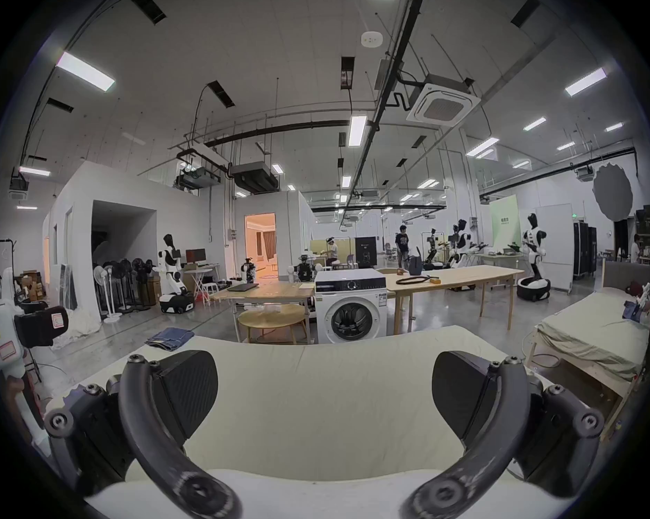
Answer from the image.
[request] I'm trying to tell which is farther from the camera, pixel (177,222) or pixel (157,275). Use a full sentence.
[reply] Out of pixel (177,222) and pixel (157,275), the one further from the camera is pixel (177,222).
[request] How far does the camera sit from pixel (436,320) (cm)? Use a full sentence.
[reply] Pixel (436,320) sits 251 centimeters from the camera.
[request] Pixel (284,267) is it farther from camera than pixel (207,144)? (Y/N)
[reply] Y
[request] Depth to pixel (155,292), please. In cm, please. Use a full sentence.
[reply] Seen from the camera, pixel (155,292) lies at a depth of 357 centimeters.
